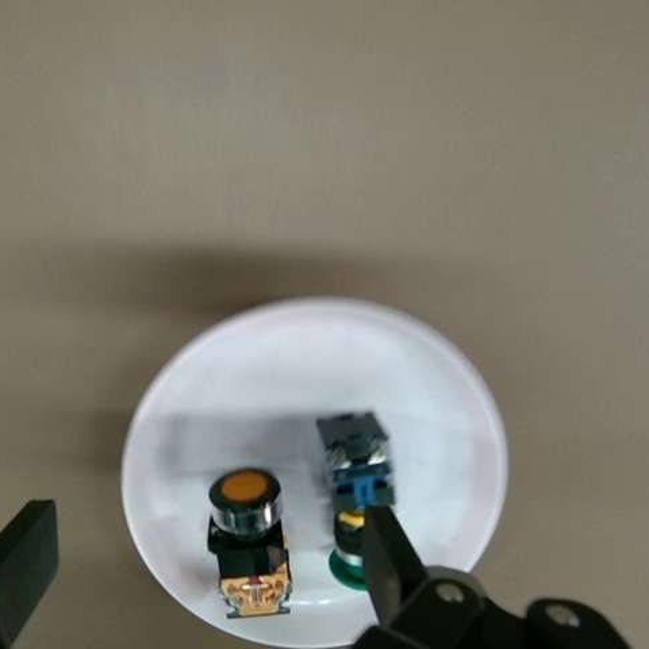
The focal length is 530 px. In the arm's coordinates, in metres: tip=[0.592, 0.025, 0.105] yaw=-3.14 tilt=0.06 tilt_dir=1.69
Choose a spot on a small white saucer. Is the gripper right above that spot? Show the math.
Small white saucer: pixel (421, 379)
Where the gripper would land: (224, 406)
Gap right in the picture ≈ 0.099 m
Gap up in the picture ≈ 0.014 m
Picture right, in the arm's axes = (cos(yaw), sin(yaw)) = (cos(-3.14), sin(-3.14)) = (-1.000, -0.002)
Picture up, in the arm's axes = (-sin(yaw), cos(yaw)) = (0.002, -1.000)
Move = gap right * picture right + gap up * picture up = 0.099 * (-1.000, -0.002) + 0.014 * (0.002, -1.000) = (-0.099, -0.014) m
Goal = tip + move = (0.592, 0.025) + (-0.099, -0.014) = (0.493, 0.011) m
Distance to move = sqrt((-0.099)^2 + (-0.014)^2) = 0.100 m
Lined up (within 0.02 m)? 0.100 >= 0.02, so no
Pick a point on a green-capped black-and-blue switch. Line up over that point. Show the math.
Green-capped black-and-blue switch: pixel (354, 480)
Where the gripper would land: (224, 406)
Gap right in the picture ≈ 0.061 m
Gap up in the picture ≈ -0.026 m
Picture right, in the arm's axes = (cos(yaw), sin(yaw)) = (cos(-3.14), sin(-3.14)) = (-1.000, -0.002)
Picture up, in the arm's axes = (-sin(yaw), cos(yaw)) = (0.002, -1.000)
Move = gap right * picture right + gap up * picture up = 0.061 * (-1.000, -0.002) + (-0.026) * (0.002, -1.000) = (-0.061, 0.026) m
Goal = tip + move = (0.592, 0.025) + (-0.061, 0.026) = (0.531, 0.051) m
Distance to move = sqrt((-0.061)^2 + 0.026^2) = 0.066 m
Lined up to begin with (within 0.02 m)? 0.066 >= 0.02, so no
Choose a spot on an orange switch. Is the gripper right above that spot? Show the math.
Orange switch: pixel (248, 538)
Where the gripper would land: (224, 406)
Gap right in the picture ≈ 0.011 m
Gap up in the picture ≈ -0.050 m
Picture right, in the arm's axes = (cos(yaw), sin(yaw)) = (cos(-3.14), sin(-3.14)) = (-1.000, -0.002)
Picture up, in the arm's axes = (-sin(yaw), cos(yaw)) = (0.002, -1.000)
Move = gap right * picture right + gap up * picture up = 0.011 * (-1.000, -0.002) + (-0.050) * (0.002, -1.000) = (-0.011, 0.050) m
Goal = tip + move = (0.592, 0.025) + (-0.011, 0.050) = (0.581, 0.075) m
Distance to move = sqrt((-0.011)^2 + 0.050^2) = 0.051 m
Lined up (within 0.02 m)? 0.051 >= 0.02, so no
